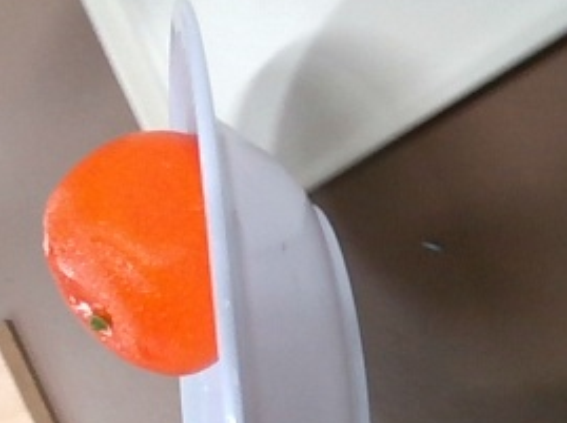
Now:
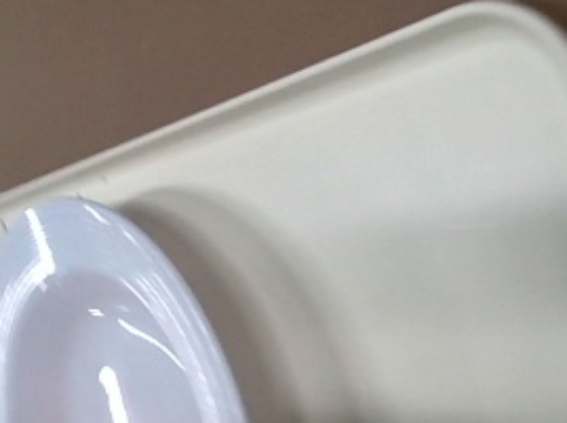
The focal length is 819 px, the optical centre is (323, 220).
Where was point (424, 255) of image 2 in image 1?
out of view
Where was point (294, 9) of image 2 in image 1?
out of view
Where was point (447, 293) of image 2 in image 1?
out of view
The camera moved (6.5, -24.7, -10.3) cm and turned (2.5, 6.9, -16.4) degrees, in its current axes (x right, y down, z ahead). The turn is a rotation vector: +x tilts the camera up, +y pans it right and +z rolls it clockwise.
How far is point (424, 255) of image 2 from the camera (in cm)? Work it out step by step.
Same point in image 1: out of view, so can't triangulate
Depth by eye ≈ 25.5 cm
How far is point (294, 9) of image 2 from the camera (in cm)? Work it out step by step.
Same point in image 1: out of view, so can't triangulate
Depth by eye ≈ 29.3 cm
